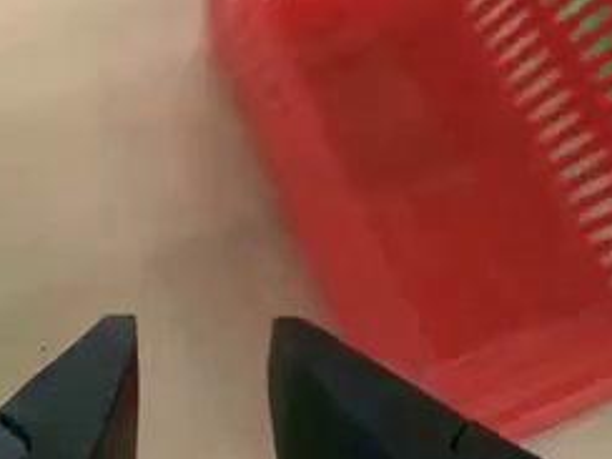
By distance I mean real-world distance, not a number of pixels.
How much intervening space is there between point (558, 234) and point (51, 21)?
6.63 inches

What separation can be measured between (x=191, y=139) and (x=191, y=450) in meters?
0.089

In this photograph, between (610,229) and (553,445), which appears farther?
(553,445)

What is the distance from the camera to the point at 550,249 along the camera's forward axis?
267mm

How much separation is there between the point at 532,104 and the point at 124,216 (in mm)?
134

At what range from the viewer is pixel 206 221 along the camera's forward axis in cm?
23.5

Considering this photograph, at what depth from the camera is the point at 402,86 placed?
26.7 centimetres

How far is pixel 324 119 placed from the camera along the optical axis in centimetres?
25.6

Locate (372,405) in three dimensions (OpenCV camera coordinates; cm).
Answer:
(0.6, 1.7, 8.1)

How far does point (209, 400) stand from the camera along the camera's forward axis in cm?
22.1

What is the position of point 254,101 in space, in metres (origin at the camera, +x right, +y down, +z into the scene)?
(-0.015, -0.037, 0.233)

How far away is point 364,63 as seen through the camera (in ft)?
0.872

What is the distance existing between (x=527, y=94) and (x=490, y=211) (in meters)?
0.041

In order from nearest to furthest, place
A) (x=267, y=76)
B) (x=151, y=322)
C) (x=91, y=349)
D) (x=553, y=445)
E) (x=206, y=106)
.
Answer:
(x=91, y=349), (x=267, y=76), (x=151, y=322), (x=206, y=106), (x=553, y=445)

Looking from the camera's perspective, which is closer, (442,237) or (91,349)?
(91,349)

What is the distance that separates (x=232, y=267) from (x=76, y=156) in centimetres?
5.5

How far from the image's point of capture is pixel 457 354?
246mm

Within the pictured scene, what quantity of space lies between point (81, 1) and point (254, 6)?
0.241 feet

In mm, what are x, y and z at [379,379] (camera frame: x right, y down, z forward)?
(7, 16, 88)

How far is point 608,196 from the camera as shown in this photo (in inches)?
10.31

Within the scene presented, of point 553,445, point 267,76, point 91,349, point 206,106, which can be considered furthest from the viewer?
point 553,445

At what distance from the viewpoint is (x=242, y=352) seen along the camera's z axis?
0.228m
